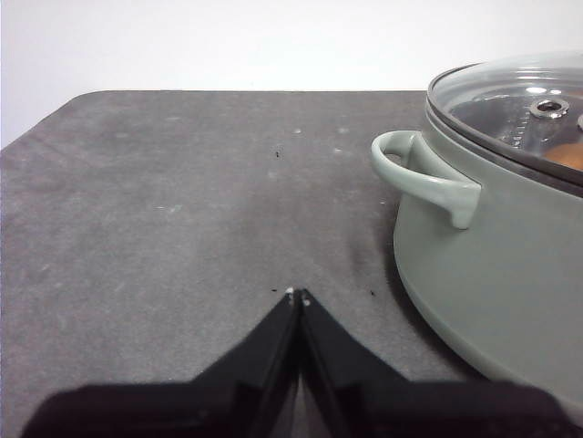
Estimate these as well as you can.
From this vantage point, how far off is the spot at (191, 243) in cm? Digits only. 35.5
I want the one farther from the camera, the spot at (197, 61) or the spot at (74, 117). spot at (197, 61)
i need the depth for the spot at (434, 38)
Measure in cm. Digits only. 70.3
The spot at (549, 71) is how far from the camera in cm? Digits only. 31.0
